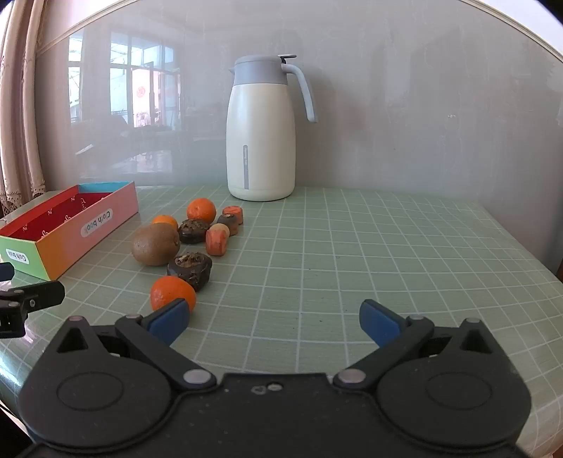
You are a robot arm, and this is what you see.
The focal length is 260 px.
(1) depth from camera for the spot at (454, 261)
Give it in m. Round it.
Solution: 0.28 m.
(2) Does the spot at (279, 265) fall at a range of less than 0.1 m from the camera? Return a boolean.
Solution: False
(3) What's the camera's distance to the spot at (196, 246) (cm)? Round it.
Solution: 32 cm.
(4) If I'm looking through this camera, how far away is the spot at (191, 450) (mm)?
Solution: 34 mm.
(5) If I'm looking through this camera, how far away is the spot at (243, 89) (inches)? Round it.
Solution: 15 in.
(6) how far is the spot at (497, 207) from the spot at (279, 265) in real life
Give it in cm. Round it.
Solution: 62 cm.
